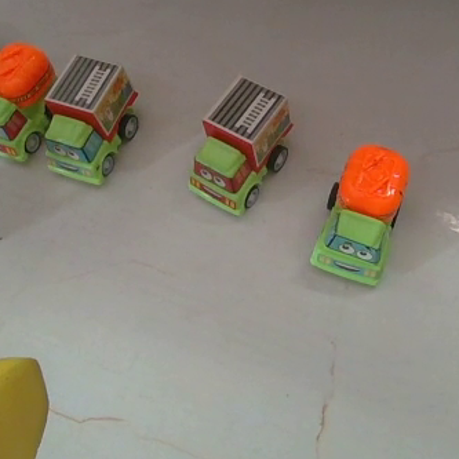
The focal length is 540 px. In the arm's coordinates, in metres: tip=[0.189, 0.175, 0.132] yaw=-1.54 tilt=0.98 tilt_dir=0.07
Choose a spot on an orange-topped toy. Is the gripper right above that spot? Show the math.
Orange-topped toy: pixel (352, 250)
Spot straight below the gripper: (312, 447)
Offset right in the image ≈ 0.017 m
Offset up in the image ≈ 0.069 m
Image right, in the arm's axes = (cos(yaw), sin(yaw)) = (cos(-1.54), sin(-1.54)) = (0.031, -1.000)
Image up, in the arm's axes = (-sin(yaw), cos(yaw)) = (1.000, 0.031)
Move = offset right × image right + offset up × image up = 0.017 × (0.031, -1.000) + 0.069 × (1.000, 0.031) = (0.070, -0.015) m
Target = tip + move = (0.189, 0.175) + (0.070, -0.015) = (0.259, 0.160) m
Distance to move = √(0.070² + (-0.015)²) = 0.072 m
Lined up (within 0.02 m)? 0.072 ≥ 0.02, so no
